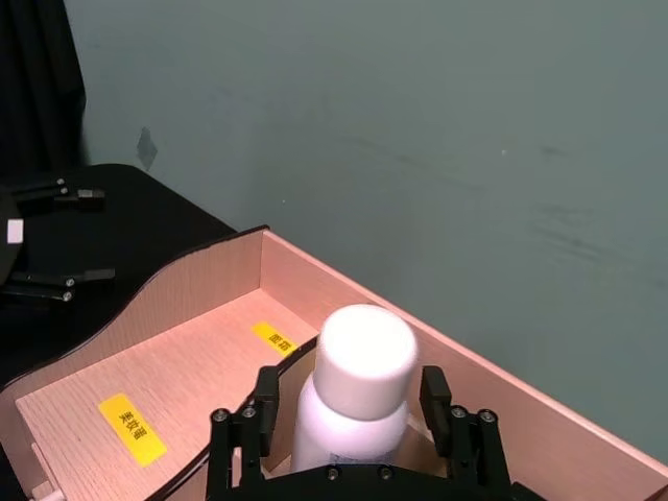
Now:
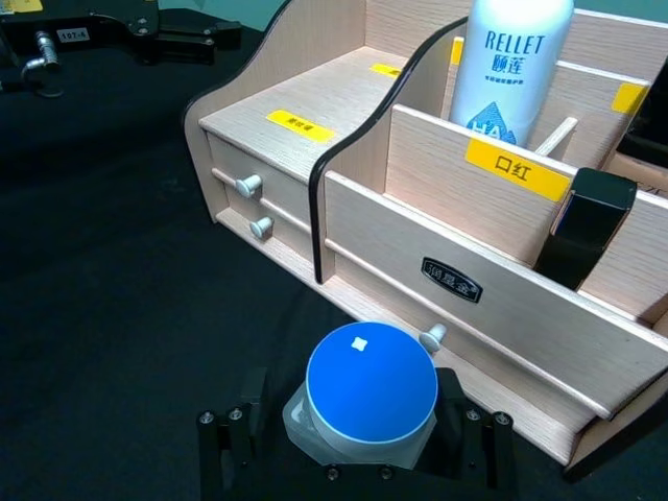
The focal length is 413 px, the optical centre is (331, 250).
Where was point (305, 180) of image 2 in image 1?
out of view
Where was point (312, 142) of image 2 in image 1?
[132, 463]
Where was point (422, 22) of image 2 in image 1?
[309, 291]
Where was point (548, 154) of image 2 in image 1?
out of view
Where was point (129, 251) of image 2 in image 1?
out of view
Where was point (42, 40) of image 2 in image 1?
out of view
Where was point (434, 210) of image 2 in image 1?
out of view
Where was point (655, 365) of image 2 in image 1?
out of view
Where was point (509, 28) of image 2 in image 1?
[327, 442]
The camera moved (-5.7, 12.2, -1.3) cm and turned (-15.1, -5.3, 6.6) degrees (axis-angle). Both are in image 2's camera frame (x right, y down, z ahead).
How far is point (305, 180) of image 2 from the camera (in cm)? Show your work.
Same point in image 1: out of view, so can't triangulate
Depth by eye ≈ 22.0 cm
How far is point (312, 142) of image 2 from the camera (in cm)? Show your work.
Same point in image 1: (132, 463)
Lens distortion: small
Corrected for the turn = (132, 463) rotated by (15.1, 5.3, -6.6) degrees = (210, 351)
Shift in y = 351 − 142 = 209 px
Pixels from centre = 351 − 250 = 101 px
Depth = (focal length × move down − pixels from centre × move ahead) / shift = (413 × 12.2 − 101 × (-1.3)) / 209 = (5038.6 − (-131.3)) / 209 = 5169.9 / 209 = 24.7 cm
